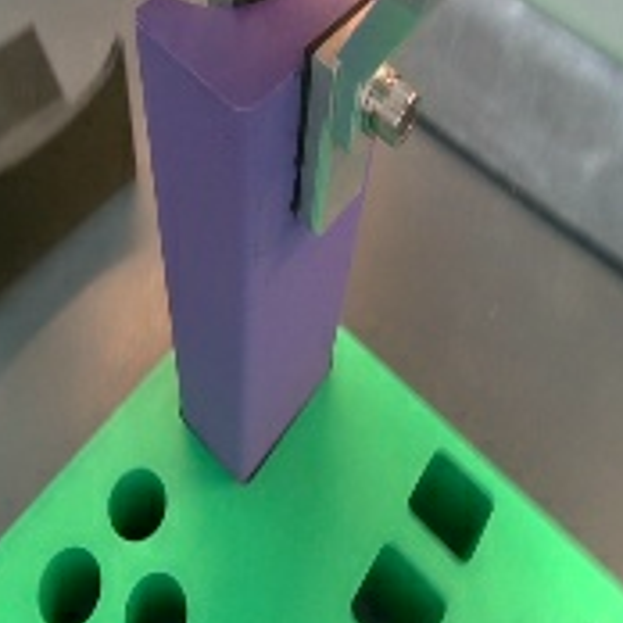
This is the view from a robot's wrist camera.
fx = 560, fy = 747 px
**Which one is more in the foreground, point (503, 102) or point (152, 324)?
[A] point (503, 102)
[B] point (152, 324)**
B

**Distance of point (546, 102) from the lens?
[A] 1.488 metres
[B] 0.376 metres
[C] 0.748 metres**
B

**Could you estimate how far point (248, 442) is from the camera?
[A] 0.136 metres
[B] 0.204 metres**
B

**Roughly how far is point (546, 102) from point (503, 102) in the actual scene?
[A] 0.004 metres
[B] 0.026 metres
[C] 0.014 metres
[D] 0.007 metres**
B

**Compute the depth of point (205, 513) in camera coordinates.
[A] 0.213 metres
[B] 0.107 metres**
A

**Pick the nearer of point (273, 234) and point (284, 488).
[A] point (273, 234)
[B] point (284, 488)**
A

